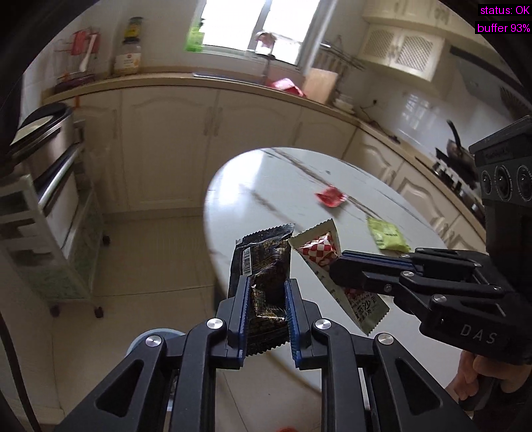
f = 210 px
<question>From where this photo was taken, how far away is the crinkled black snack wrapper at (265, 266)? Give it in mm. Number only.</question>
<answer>127</answer>
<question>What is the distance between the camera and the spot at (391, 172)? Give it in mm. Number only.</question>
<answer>938</answer>
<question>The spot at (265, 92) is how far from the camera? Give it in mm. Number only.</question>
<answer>770</answer>
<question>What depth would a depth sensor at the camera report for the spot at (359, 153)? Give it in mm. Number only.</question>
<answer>1114</answer>
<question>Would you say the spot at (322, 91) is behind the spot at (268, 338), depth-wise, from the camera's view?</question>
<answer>Yes.</answer>
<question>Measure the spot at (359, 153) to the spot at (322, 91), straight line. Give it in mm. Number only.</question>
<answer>441</answer>
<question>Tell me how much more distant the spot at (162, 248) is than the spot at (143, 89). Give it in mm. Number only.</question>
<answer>362</answer>
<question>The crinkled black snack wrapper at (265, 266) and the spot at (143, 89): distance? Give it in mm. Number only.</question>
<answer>865</answer>
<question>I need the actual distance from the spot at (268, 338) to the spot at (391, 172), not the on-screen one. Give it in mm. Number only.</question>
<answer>1115</answer>
